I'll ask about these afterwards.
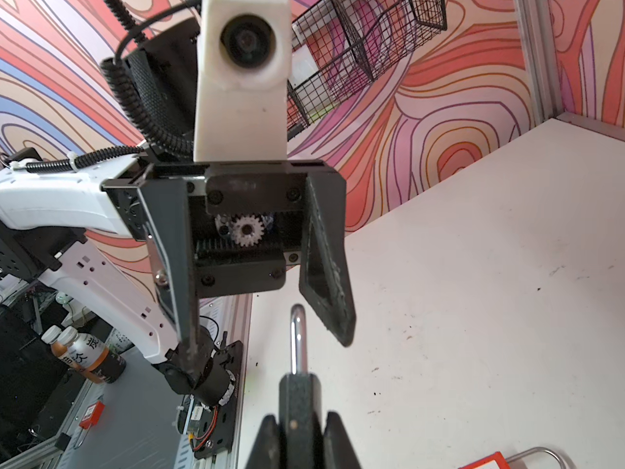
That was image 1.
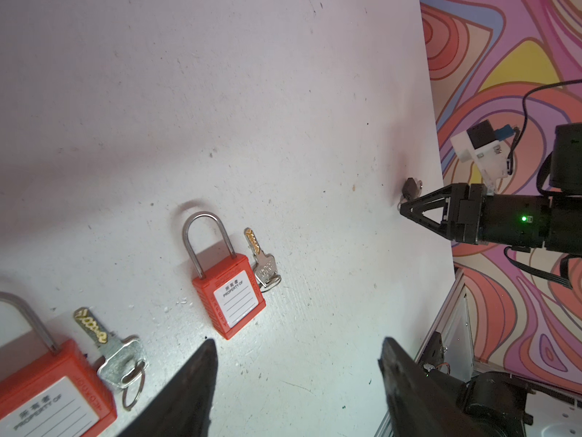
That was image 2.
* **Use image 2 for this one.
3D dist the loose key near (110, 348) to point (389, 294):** 343 millimetres
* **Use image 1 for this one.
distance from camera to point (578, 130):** 603 millimetres
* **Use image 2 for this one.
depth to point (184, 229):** 177 millimetres
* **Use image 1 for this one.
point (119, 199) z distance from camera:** 265 millimetres
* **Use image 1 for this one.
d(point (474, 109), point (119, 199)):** 695 millimetres
